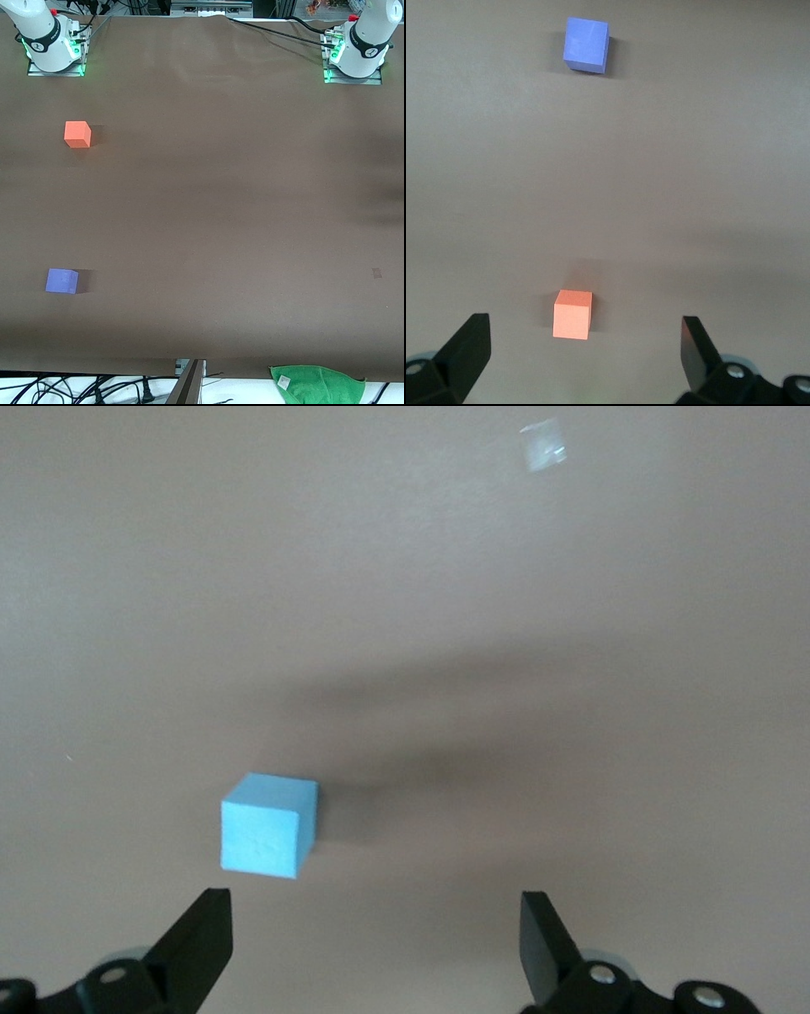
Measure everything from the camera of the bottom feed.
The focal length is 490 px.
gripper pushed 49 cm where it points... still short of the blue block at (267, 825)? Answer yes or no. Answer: No
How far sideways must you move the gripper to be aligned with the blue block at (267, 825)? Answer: Left 101 mm
